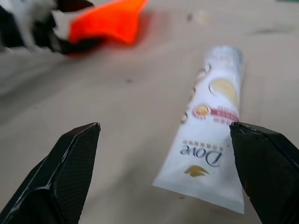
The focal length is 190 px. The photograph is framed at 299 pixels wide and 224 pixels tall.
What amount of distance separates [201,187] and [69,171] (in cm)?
8.6

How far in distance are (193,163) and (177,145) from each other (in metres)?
0.017

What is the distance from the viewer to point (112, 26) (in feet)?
0.932

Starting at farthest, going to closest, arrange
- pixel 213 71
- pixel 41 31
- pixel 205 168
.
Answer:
pixel 41 31
pixel 213 71
pixel 205 168

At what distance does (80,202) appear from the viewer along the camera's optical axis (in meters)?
0.072

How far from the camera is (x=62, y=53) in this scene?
0.278 meters

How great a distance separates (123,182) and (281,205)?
9.3 centimetres

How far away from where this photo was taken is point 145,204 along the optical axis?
0.116m

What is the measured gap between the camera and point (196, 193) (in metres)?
0.117

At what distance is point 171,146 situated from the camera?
0.149m

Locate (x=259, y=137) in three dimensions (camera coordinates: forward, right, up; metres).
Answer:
(0.073, 0.045, -0.011)

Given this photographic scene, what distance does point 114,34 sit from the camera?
277 mm

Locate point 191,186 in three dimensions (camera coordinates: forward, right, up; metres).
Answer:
(0.119, 0.029, -0.048)

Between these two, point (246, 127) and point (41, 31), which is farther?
point (41, 31)

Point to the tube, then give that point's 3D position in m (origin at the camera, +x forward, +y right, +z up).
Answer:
[209,140], at (0.131, 0.045, -0.020)

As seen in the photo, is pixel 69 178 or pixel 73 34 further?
pixel 73 34

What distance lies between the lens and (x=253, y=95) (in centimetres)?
17.2
